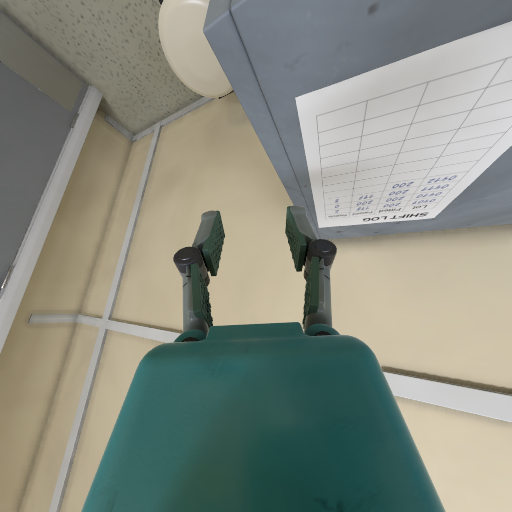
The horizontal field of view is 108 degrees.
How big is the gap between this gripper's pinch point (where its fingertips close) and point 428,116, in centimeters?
20.8

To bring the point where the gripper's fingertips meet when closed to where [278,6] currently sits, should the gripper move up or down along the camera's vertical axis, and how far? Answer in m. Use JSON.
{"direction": "up", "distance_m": 0.144}

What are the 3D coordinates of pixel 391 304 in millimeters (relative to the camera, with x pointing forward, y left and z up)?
(419, -308, -110)

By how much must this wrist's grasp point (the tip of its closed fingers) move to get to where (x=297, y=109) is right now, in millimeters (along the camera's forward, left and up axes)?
(45, -42, 126)

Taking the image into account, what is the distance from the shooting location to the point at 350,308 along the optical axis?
0.452 meters

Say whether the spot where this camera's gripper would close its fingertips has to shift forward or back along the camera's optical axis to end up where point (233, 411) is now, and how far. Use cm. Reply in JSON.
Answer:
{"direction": "back", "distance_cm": 9.2}

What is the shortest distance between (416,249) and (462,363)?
232 mm

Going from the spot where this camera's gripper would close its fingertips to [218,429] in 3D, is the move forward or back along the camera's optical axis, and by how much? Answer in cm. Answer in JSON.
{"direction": "back", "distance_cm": 9.4}

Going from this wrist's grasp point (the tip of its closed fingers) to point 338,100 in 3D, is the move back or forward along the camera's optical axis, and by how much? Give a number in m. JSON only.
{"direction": "forward", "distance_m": 0.034}

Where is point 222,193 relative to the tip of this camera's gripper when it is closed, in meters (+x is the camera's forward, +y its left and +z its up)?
(0.626, 0.137, 0.240)

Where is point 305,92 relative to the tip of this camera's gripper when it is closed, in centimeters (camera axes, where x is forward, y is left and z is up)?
(3.1, -4.6, 12.9)

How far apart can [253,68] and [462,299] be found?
0.530 m

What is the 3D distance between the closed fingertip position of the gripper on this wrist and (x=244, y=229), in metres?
0.532

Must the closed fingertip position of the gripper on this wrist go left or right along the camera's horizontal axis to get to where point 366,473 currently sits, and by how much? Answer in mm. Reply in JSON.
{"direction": "right", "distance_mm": 22}

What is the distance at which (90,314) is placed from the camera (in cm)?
95.4

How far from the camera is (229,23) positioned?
0.422ft

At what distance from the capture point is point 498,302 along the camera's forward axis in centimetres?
34.8

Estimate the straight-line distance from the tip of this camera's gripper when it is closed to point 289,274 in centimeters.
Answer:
42.6

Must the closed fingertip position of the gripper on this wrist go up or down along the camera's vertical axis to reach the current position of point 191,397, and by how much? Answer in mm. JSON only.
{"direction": "down", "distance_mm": 52}

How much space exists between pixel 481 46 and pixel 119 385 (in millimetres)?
1129
